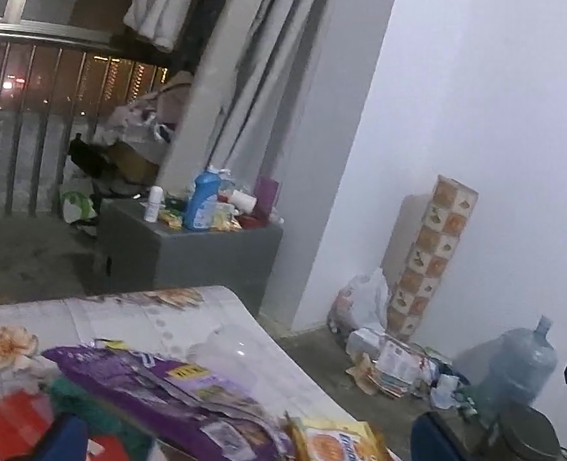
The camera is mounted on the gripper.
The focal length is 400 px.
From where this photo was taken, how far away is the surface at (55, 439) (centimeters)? 7.6 centimeters.
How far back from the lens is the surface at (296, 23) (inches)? 59.0 inches.
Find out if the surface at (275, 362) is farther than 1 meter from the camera Nope.
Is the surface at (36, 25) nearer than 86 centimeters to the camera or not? Nope.
